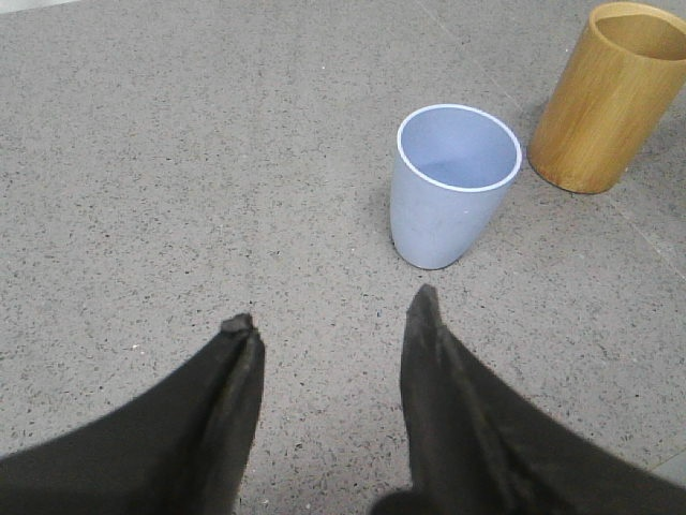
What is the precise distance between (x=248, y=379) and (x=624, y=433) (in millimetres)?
316

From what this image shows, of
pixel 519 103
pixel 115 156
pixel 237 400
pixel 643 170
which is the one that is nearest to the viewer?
pixel 237 400

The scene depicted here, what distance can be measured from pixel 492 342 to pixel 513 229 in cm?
10.7

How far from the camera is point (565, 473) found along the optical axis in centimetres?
6.5

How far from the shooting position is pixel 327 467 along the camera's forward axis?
0.311m

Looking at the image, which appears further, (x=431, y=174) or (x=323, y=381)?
(x=431, y=174)

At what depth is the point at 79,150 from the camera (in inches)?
17.83

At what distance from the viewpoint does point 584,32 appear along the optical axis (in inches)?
15.15

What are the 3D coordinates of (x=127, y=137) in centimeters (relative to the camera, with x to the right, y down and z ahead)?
(-19.1, -8.4, 46.6)

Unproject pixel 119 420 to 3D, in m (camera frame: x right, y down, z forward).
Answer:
(-0.032, 0.026, 0.075)

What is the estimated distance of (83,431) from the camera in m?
0.071

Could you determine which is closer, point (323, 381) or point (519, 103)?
point (323, 381)

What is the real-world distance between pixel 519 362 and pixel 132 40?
0.487 metres

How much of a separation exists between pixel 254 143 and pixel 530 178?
0.811ft

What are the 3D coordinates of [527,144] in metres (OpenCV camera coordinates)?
(0.172, -0.083, 0.493)

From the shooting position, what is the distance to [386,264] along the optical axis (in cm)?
40.0

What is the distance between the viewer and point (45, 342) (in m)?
0.347

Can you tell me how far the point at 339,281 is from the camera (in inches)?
15.29

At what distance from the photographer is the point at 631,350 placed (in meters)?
0.369

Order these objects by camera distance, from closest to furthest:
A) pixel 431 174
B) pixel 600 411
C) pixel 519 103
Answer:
pixel 600 411 → pixel 431 174 → pixel 519 103

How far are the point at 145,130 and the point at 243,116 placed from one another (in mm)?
88

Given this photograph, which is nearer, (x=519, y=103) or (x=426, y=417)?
(x=426, y=417)

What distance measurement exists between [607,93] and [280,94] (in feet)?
0.942
